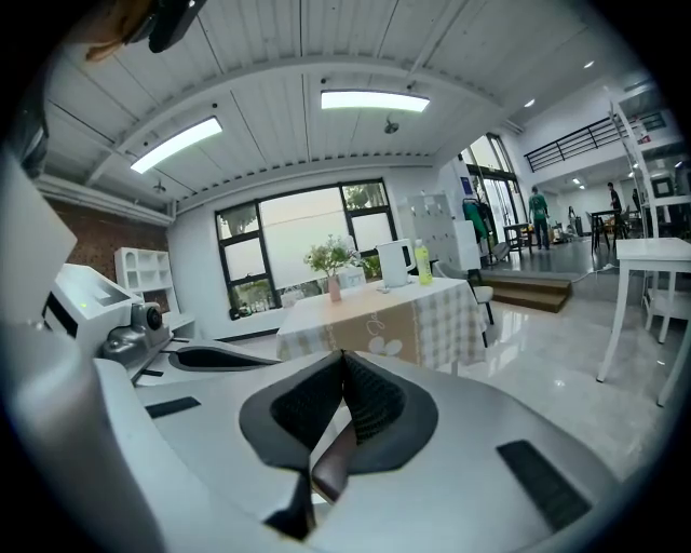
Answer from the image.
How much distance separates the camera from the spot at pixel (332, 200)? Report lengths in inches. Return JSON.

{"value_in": 122.5}

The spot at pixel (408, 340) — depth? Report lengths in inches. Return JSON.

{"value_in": 22.6}

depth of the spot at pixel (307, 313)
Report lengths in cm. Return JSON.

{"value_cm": 69.7}

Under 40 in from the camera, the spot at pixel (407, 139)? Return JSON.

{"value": false}

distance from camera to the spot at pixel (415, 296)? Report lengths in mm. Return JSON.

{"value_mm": 610}

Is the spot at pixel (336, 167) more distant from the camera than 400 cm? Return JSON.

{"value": false}

